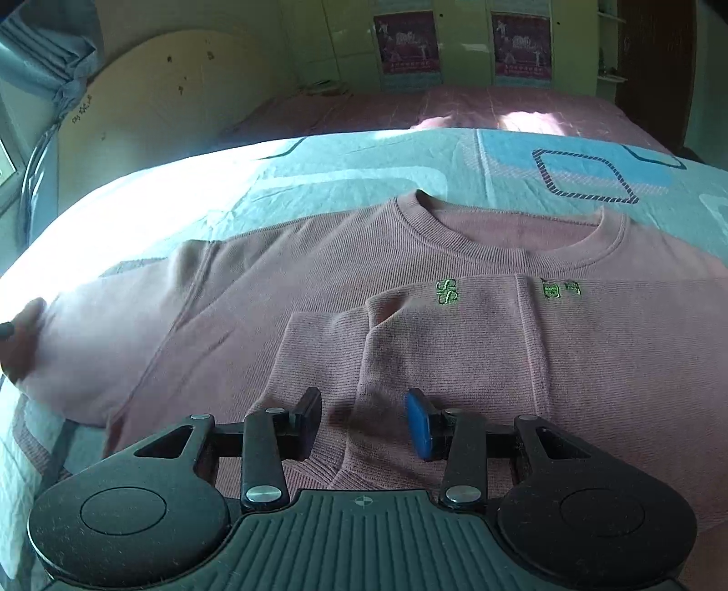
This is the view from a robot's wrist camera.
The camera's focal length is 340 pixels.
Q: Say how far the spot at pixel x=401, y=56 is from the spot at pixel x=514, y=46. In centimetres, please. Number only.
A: 77.2
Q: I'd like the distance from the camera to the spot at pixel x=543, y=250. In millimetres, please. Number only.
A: 221
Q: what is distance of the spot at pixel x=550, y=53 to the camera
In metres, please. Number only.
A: 1.465
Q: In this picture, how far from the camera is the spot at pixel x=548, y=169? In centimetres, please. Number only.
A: 30.1
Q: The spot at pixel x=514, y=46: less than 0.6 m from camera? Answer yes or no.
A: no
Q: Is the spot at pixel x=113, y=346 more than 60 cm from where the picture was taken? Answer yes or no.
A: no
